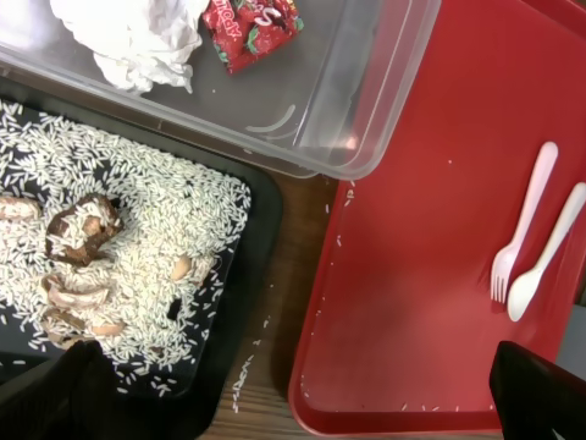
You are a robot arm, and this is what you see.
Distance from the fingertips to the tissue at pixel (x=137, y=44): 19.7cm.
Centering the claw on the red wrapper at pixel (x=250, y=18) means moving it 3.1cm left and 7.7cm up.
Depth-wise, along the approach, the fork at pixel (x=521, y=232) lies in front of the fingers by 25.9cm.
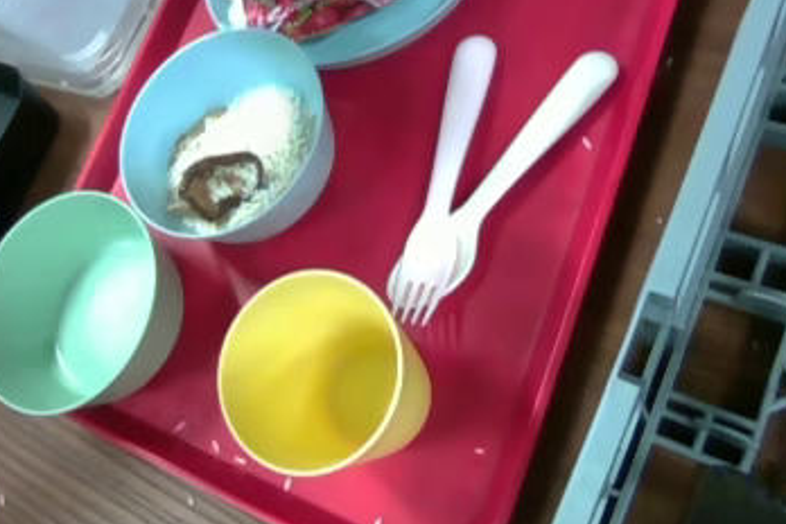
Distance from the fingertips to the blue bowl at pixel (x=226, y=143): 32.8cm.
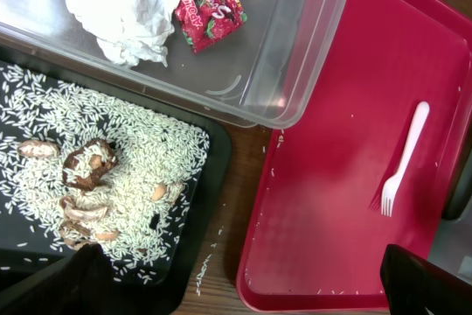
Distance from the fingertips to the red wrapper at pixel (x=209, y=18): 21.3cm.
